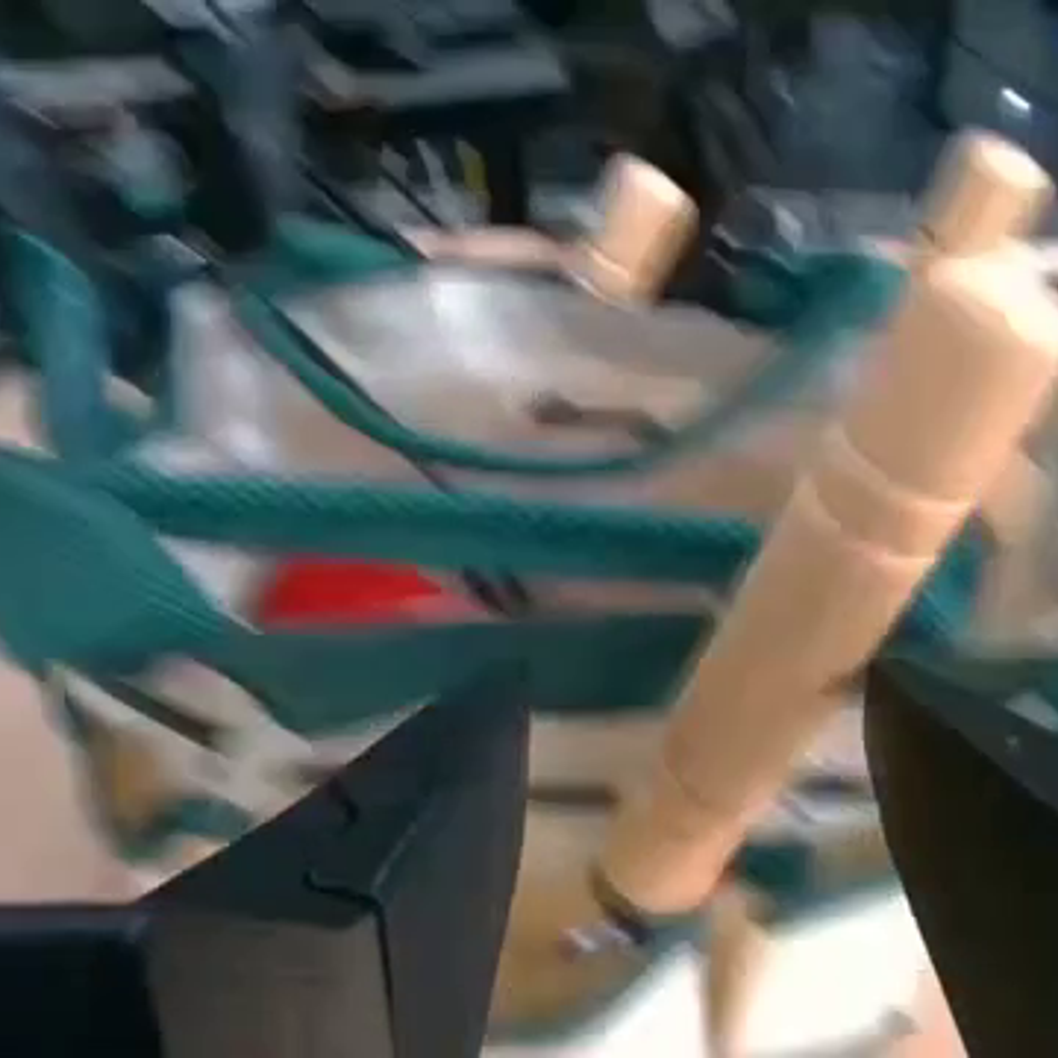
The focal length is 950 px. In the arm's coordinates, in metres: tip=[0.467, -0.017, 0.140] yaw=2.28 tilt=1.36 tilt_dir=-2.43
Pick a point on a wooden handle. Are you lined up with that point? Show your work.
Wooden handle: pixel (856, 530)
Where the gripper would land, going straight down: (715, 689)
Offset right in the image ≈ 0.012 m
Offset up in the image ≈ -0.003 m
Image right, in the arm's axes = (cos(yaw), sin(yaw)) = (cos(2.28), sin(2.28)) = (-0.651, 0.759)
Image up, in the arm's axes = (-sin(yaw), cos(yaw)) = (-0.759, -0.651)
Move = offset right × image right + offset up × image up = 0.012 × (-0.651, 0.759) + (-0.003) × (-0.759, -0.651) = (-0.006, 0.011) m
Target = tip + move = (0.467, -0.017) + (-0.006, 0.011) = (0.461, -0.006) m
Distance to move = √((-0.006)² + 0.011²) = 0.013 m
Lined up (within 0.02 m)? 0.013 < 0.02, so yes
